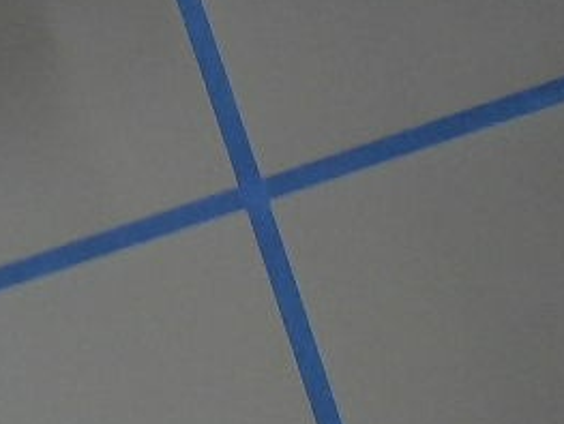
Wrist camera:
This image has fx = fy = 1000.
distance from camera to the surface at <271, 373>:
411 mm
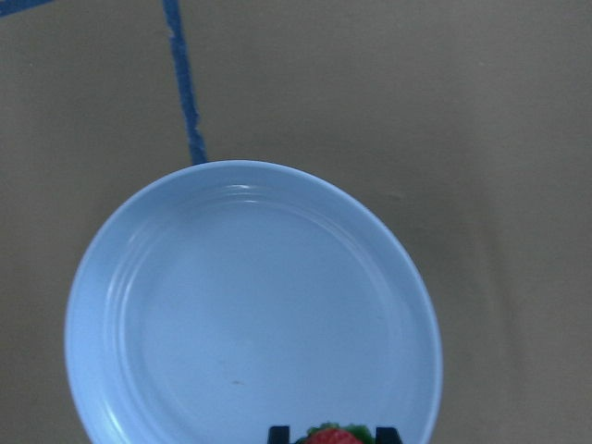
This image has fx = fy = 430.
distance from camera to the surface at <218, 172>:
224 mm
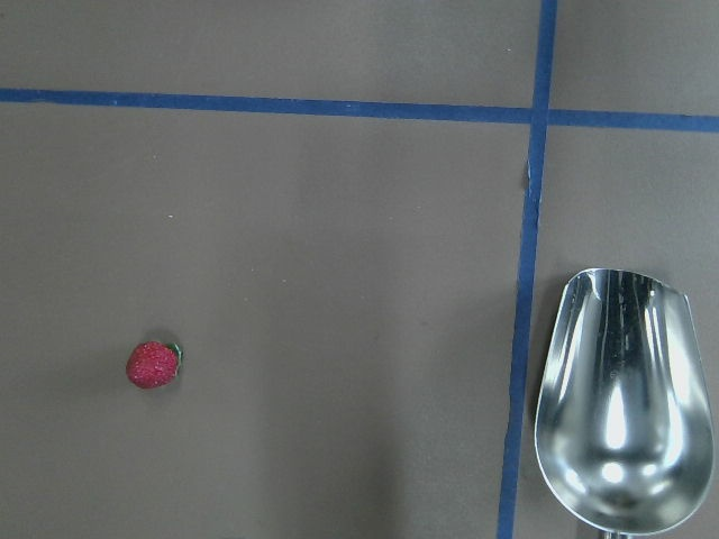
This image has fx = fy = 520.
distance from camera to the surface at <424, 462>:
344 mm
